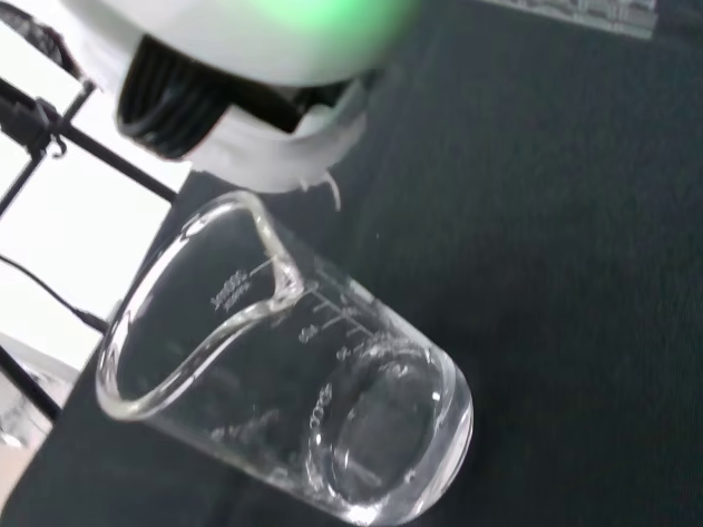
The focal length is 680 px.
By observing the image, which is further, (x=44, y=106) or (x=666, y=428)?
(x=44, y=106)

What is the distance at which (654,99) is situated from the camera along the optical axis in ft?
0.810

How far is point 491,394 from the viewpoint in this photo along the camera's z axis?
0.222 metres

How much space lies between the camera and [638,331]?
199 mm

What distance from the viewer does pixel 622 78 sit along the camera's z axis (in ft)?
0.870

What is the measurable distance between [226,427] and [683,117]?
181 millimetres

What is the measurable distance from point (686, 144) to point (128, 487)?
29.5 centimetres

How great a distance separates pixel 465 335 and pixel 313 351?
7.6 centimetres

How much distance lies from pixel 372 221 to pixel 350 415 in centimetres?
12.7

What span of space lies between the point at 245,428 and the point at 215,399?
0.044 feet

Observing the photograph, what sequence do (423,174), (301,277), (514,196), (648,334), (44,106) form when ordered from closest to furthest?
(301,277), (648,334), (514,196), (423,174), (44,106)

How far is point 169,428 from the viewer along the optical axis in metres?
0.174

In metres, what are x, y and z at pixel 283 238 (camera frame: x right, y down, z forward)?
(-0.018, -0.006, 0.179)

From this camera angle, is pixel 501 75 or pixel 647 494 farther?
pixel 501 75

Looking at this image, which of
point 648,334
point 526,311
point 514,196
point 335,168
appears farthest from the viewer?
point 335,168

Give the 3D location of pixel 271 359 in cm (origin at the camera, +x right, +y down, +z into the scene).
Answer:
(-2.1, 2.5, 17.5)

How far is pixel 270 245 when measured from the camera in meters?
0.169

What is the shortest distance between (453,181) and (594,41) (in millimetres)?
81

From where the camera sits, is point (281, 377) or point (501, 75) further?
point (501, 75)

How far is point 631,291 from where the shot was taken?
0.683 feet

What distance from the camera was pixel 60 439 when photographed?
0.435m

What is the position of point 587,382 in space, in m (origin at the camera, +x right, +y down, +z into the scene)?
(0.069, 0.035, 0.201)

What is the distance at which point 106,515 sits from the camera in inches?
13.60
